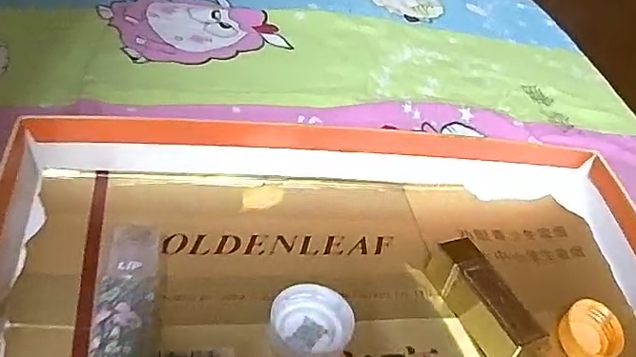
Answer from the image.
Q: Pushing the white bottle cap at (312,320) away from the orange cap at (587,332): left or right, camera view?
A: Left.
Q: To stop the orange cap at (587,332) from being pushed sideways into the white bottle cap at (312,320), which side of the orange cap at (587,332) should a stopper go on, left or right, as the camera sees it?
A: Left.
